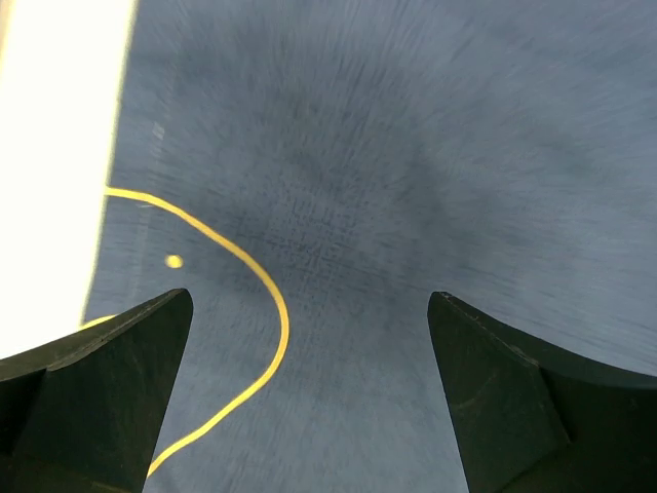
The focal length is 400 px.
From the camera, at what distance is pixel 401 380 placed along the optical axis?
0.642ft

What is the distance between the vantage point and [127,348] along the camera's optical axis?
10.3cm

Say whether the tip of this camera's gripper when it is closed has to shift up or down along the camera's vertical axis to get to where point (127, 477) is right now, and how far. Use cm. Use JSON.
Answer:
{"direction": "down", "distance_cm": 4.1}

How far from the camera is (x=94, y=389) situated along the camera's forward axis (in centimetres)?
8.8

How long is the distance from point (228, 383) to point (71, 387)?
0.13 meters

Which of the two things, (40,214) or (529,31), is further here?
(40,214)

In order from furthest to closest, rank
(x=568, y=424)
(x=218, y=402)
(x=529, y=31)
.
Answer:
(x=218, y=402) > (x=529, y=31) > (x=568, y=424)

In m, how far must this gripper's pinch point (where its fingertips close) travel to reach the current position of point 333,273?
0.04

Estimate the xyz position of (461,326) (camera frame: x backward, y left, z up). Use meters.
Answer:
(-0.115, -0.039, -0.021)

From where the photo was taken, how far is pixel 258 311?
0.19m

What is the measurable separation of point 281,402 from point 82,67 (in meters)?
0.17

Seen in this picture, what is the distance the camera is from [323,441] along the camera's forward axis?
20.7 centimetres

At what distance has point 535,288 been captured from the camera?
180mm

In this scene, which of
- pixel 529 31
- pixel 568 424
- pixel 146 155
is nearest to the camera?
pixel 568 424

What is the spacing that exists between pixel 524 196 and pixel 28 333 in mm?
246

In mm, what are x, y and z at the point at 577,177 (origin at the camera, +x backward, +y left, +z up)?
(-164, -104, 31)

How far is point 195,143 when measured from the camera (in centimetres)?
16.7

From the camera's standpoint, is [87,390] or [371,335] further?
[371,335]

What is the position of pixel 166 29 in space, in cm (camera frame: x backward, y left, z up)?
(-15.5, 6.1, 8.7)

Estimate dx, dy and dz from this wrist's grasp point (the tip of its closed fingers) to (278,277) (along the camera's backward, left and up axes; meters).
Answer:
(-0.034, 0.015, 0.006)

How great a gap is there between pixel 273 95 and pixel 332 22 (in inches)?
1.37

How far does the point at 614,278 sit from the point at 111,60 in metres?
0.23

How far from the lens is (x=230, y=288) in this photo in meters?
0.19

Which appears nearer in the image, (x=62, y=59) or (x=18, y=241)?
(x=62, y=59)

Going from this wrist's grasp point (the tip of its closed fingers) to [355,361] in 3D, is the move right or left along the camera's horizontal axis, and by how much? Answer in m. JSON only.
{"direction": "right", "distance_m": 0.021}

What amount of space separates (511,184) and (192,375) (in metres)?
0.17

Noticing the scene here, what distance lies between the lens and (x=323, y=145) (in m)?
0.17
